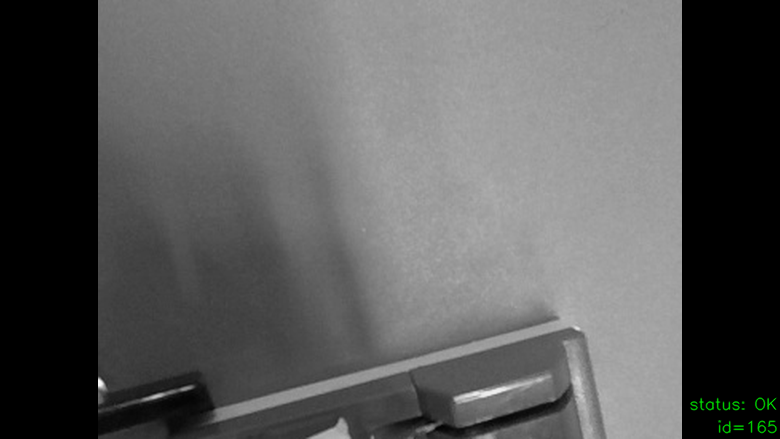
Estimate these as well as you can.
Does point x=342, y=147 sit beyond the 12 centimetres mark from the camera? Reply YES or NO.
YES.
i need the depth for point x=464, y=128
19.5 centimetres.
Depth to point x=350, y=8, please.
19.4 centimetres.
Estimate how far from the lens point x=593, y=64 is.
19.9 centimetres.
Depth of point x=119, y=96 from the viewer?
18.7 centimetres.
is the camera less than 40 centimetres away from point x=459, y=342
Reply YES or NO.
YES.
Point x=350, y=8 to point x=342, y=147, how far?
4.2 centimetres.
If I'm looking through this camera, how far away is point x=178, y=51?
18.9 centimetres.
